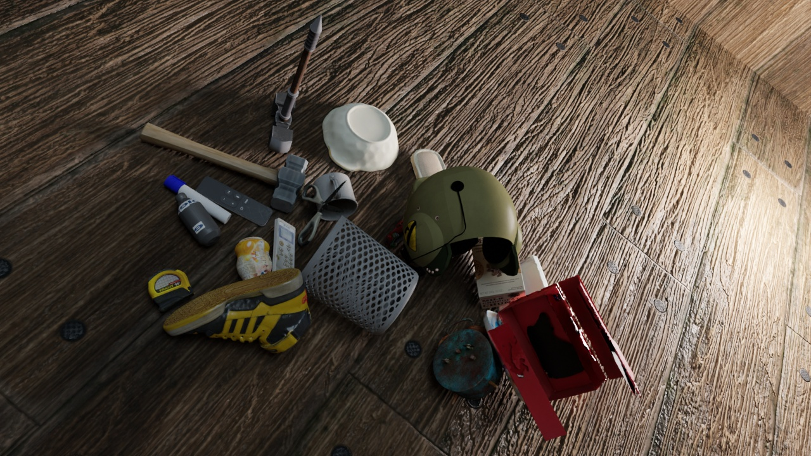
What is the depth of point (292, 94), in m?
1.128
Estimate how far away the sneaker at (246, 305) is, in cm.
98.8
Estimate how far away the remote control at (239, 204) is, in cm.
113.8
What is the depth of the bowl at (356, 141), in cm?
133.6
